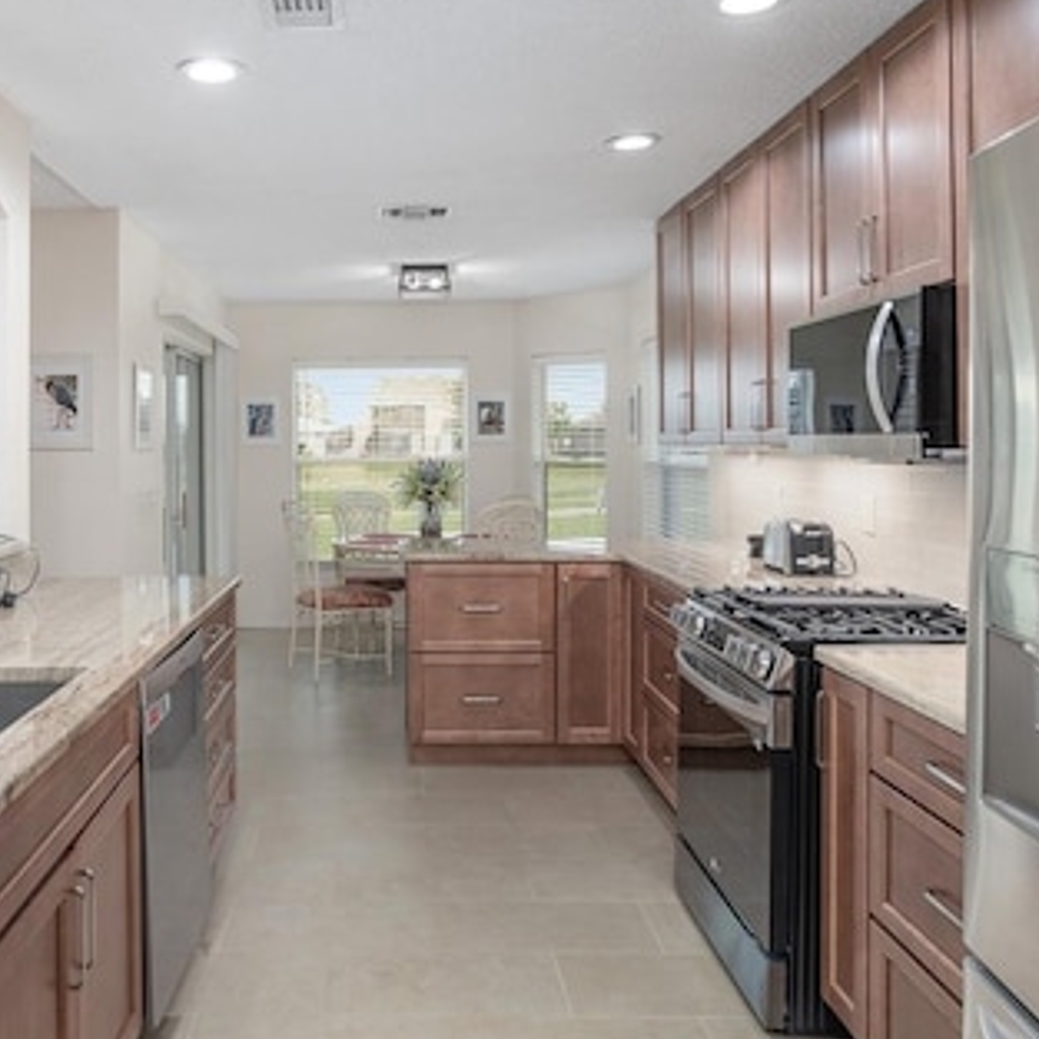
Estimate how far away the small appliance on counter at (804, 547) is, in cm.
338.7
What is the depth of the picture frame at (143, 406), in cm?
463.3
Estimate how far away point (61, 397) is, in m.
4.219
